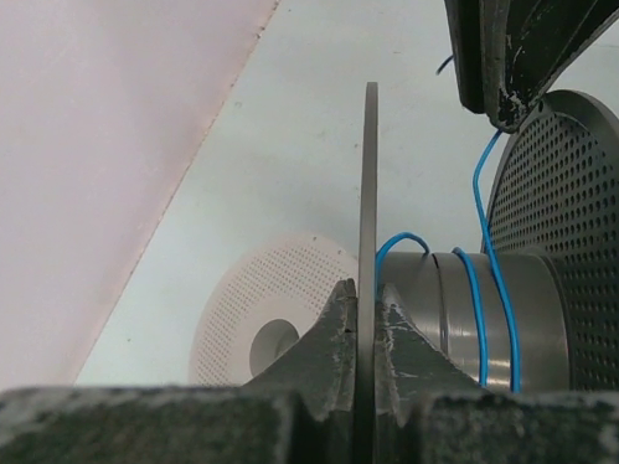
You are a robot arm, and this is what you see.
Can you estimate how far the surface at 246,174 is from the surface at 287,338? 247 mm
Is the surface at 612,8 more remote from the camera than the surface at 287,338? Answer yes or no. no
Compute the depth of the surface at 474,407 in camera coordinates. 33 mm
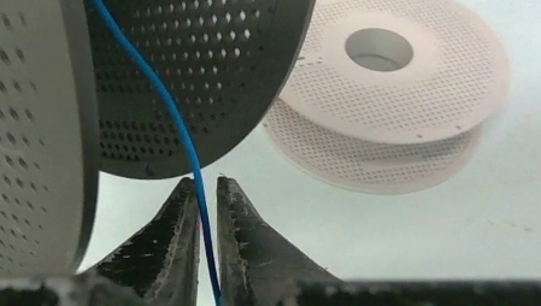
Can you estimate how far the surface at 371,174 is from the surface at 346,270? 89 mm
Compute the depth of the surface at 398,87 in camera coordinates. 405 mm
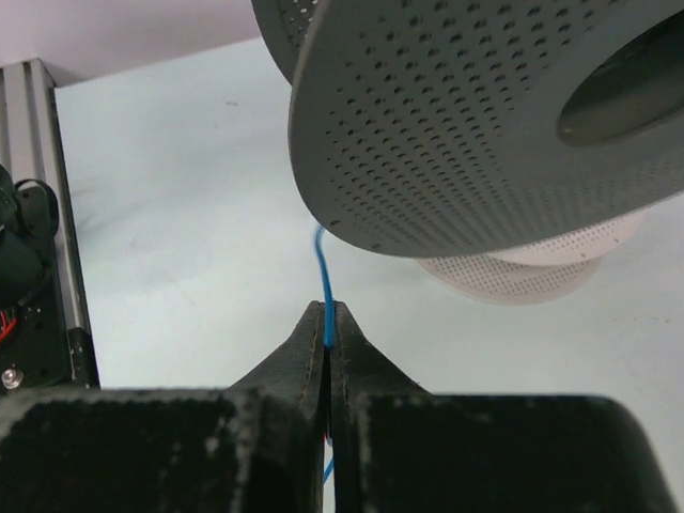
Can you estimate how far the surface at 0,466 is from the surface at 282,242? 373 mm
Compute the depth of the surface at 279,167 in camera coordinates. 448 mm
